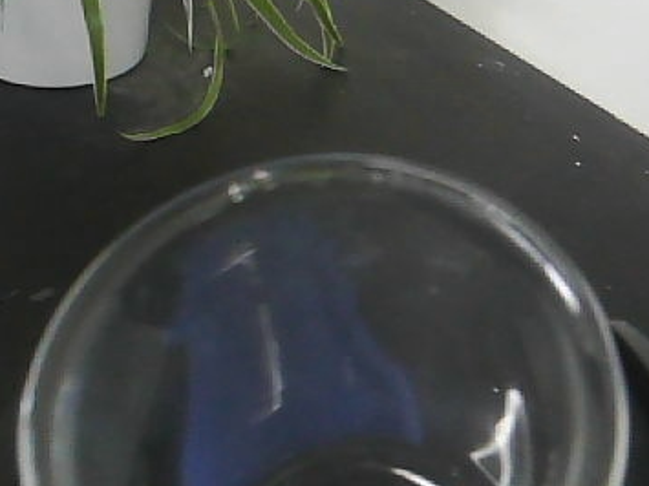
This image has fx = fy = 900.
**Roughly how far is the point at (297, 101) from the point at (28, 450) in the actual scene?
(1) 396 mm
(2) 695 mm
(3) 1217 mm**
(2)

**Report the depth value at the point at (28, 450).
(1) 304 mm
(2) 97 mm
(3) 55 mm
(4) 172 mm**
(2)

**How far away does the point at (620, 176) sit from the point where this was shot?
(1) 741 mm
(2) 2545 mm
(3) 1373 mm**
(1)

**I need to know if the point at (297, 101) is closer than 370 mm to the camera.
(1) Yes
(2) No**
(2)

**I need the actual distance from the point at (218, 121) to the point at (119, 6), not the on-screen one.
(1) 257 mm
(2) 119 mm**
(2)

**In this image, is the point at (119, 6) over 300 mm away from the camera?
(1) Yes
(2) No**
(1)

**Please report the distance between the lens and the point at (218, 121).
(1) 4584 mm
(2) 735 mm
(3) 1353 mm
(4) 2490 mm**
(2)

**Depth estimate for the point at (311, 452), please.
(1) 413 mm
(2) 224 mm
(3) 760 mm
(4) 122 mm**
(4)

